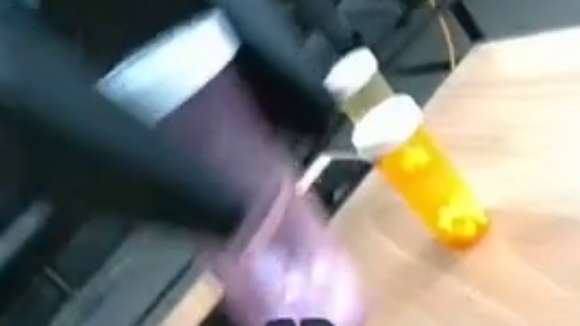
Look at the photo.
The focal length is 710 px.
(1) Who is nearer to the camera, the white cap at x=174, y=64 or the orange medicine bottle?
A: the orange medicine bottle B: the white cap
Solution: B
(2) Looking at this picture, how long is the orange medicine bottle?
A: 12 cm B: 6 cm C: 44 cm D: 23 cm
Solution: B
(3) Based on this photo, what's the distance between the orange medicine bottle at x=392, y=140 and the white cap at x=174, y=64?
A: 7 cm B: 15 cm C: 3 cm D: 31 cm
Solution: B
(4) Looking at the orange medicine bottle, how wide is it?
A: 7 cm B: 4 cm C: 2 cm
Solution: C
